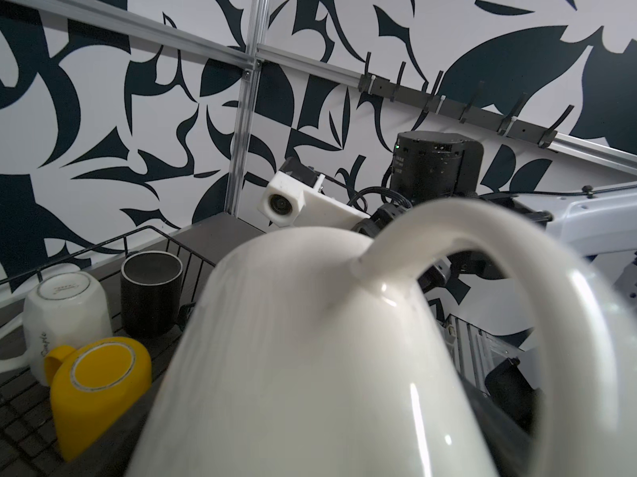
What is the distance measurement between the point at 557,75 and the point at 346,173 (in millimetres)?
449

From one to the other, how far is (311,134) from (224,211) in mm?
385

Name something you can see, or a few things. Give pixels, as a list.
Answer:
- red-inside white mug (309,351)

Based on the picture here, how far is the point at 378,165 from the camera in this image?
689 millimetres

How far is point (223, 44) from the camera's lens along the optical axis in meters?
0.620

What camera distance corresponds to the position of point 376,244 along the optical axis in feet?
0.204

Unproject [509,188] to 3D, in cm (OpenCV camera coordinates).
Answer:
(41.6, -10.3, 59.8)

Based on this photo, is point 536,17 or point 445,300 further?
point 445,300

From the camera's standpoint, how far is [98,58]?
41.5cm

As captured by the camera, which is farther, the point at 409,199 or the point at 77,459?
the point at 409,199

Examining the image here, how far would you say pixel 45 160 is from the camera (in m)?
0.406

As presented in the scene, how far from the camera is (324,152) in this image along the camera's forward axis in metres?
0.730

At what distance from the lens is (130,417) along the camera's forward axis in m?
0.065

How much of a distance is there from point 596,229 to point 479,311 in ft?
1.689

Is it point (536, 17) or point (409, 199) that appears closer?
point (409, 199)

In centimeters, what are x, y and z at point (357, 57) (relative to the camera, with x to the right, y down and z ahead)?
(9.2, -40.5, 62.6)

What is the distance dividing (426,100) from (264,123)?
1.426 feet

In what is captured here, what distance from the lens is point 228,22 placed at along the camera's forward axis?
606mm
